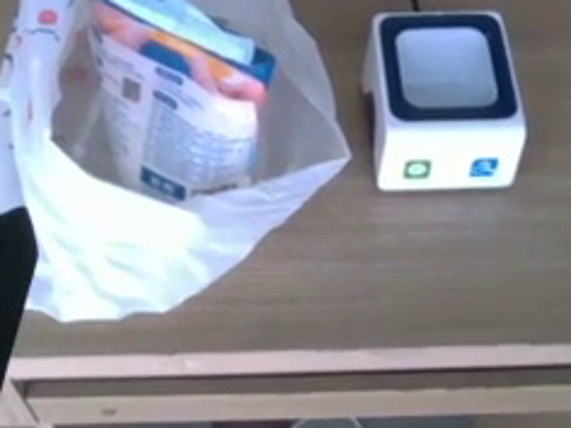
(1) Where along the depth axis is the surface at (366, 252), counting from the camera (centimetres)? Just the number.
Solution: 53.2
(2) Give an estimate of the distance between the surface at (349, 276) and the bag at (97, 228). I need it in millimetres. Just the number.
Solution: 172
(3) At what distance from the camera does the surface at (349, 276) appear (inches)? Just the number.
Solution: 20.4
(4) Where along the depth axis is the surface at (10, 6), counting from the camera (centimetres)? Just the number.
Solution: 66.8
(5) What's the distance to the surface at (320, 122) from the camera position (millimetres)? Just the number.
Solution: 523
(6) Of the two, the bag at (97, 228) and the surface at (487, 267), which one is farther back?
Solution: surface at (487, 267)
